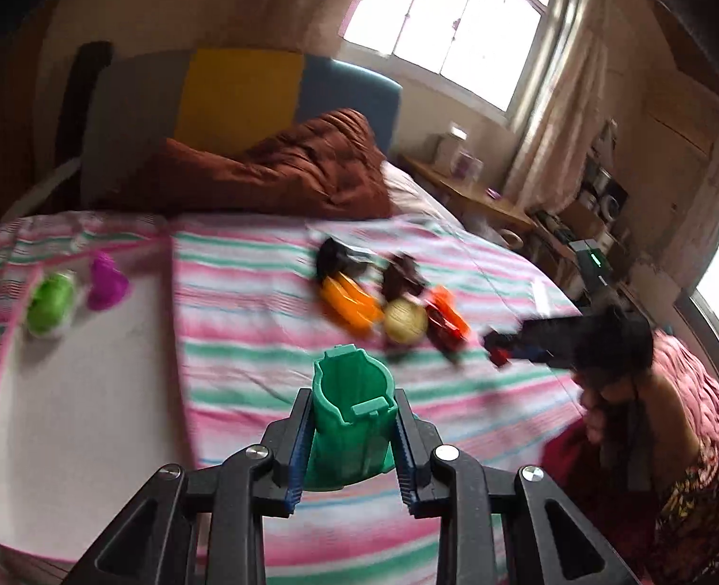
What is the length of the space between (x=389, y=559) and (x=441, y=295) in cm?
28.7

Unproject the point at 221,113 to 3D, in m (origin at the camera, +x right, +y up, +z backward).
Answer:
(-0.419, 0.569, -0.713)

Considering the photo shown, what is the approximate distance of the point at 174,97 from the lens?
621 millimetres

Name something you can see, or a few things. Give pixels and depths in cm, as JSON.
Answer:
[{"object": "wooden desk", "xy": [472, 195], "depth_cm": 102.2}, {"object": "brown duvet", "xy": [286, 171], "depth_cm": 43.1}]

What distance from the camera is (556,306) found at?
1.811ft

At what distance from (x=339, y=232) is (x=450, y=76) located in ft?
4.543

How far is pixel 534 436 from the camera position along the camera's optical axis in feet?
0.816

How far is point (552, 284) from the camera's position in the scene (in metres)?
0.653

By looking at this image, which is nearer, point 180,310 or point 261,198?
point 180,310

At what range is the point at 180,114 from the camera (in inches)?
25.96

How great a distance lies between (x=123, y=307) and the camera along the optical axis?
213mm

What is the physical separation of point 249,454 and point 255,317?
0.693 ft

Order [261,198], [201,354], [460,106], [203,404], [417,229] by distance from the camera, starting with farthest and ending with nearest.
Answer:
[460,106], [417,229], [261,198], [201,354], [203,404]

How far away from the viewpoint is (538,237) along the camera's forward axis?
1.579 metres

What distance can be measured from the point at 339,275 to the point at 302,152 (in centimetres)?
34.6

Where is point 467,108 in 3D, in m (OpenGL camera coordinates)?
(0.570, 0.977, -1.247)

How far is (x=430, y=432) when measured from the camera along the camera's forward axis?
0.282 ft

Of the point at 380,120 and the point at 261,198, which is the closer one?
the point at 261,198
